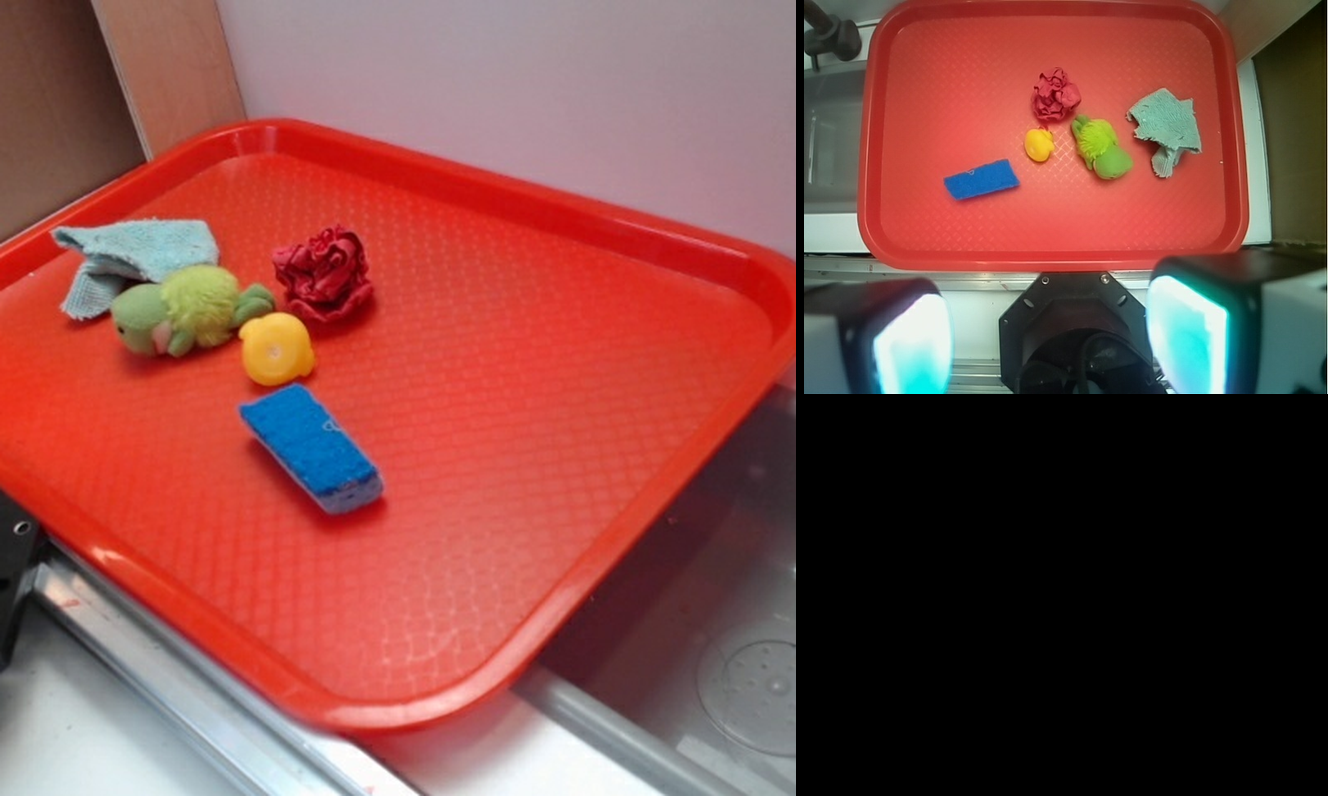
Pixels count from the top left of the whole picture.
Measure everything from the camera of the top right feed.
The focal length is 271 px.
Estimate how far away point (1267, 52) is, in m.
0.294
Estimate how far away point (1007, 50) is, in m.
0.301
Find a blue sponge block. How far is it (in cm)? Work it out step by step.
Position in the image: (981, 180)
Edges: (977, 167), (985, 193)
Size in the image = √((985 − 977)² + (193 − 167)²) = 27 px
Actual size ≈ 2.8 cm
Depth = focal length × actual size ÷ size in the image = 271 × 2.8 ÷ 27 = 28.1 cm
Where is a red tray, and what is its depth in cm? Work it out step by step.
Position in the image: (1049, 246)
Edges: (862, 135), (1242, 135)
Size in the image = 1242 − 862 = 380 px
Actual size ≈ 41.4 cm
Depth = focal length × actual size ÷ size in the image = 271 × 41.4 ÷ 380 = 29.5 cm
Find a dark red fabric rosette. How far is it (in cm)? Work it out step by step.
Position in the image: (1054, 93)
Edges: (1042, 73), (1064, 118)
Size in the image = √((1064 − 1042)² + (118 − 73)²) = 50 px
Actual size ≈ 5.0 cm
Depth = focal length × actual size ÷ size in the image = 271 × 5.0 ÷ 50 = 27.1 cm
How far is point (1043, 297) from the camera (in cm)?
26.7
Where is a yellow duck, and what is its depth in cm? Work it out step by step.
Position in the image: (1039, 145)
Edges: (1039, 128), (1039, 163)
Size in the image = 163 − 128 = 35 px
Actual size ≈ 3.5 cm
Depth = focal length × actual size ÷ size in the image = 271 × 3.5 ÷ 35 = 27.1 cm
